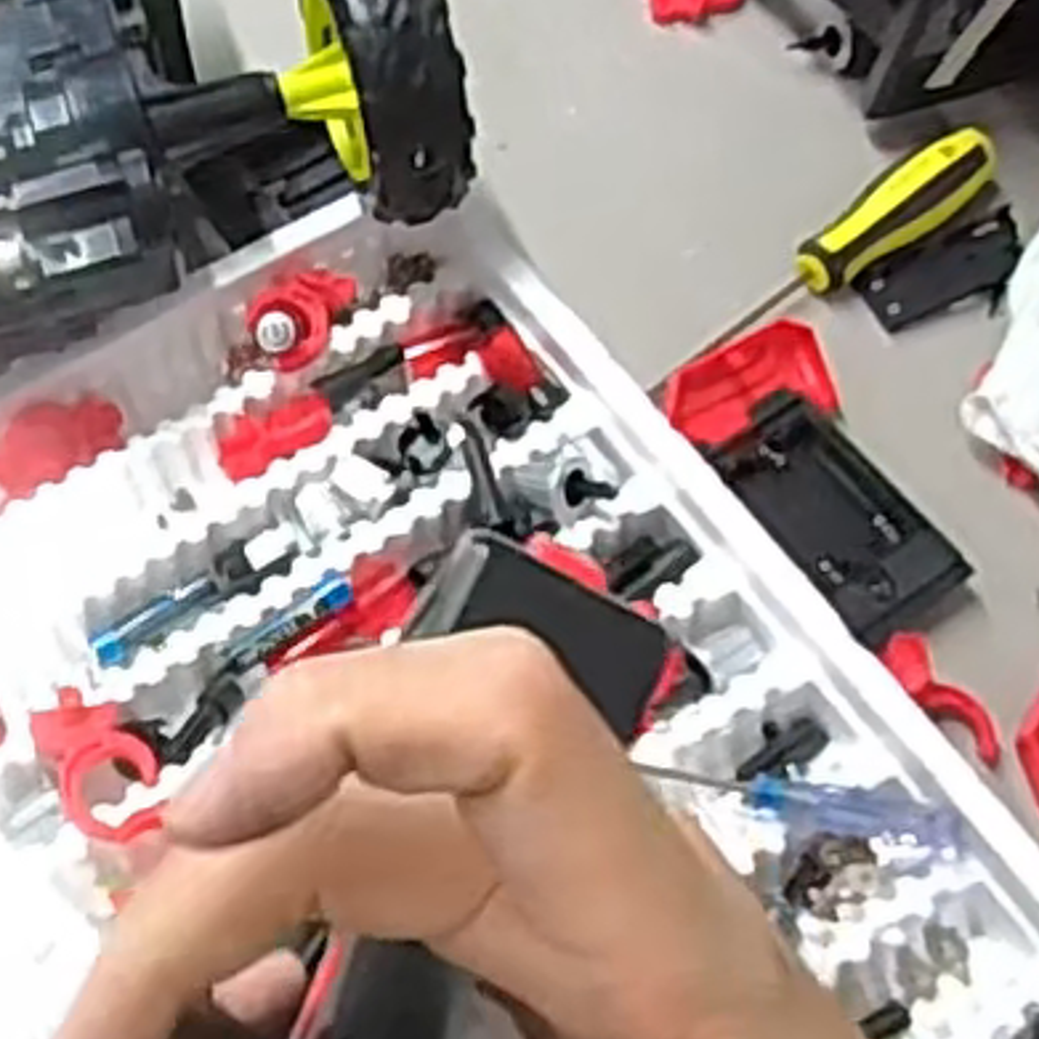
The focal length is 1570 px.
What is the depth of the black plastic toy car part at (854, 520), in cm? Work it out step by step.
Edge pixels: (755, 413), (931, 623)
True size across the view ≈ 8.6 cm
Apparent size = √((931 − 755)² + (623 − 413)²) = 274 px
Distance from the camera = focal length × true size / apparent size = 1570 × 8.6 / 274 = 49.3 cm
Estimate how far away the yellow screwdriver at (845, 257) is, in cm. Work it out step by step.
Edge pixels: (664, 377), (996, 178)
True size across the view ≈ 13.1 cm
Apparent size = √((996 − 664)² + (377 − 178)²) = 387 px
Distance from the camera = focal length × true size / apparent size = 1570 × 13.1 / 387 = 53.1 cm
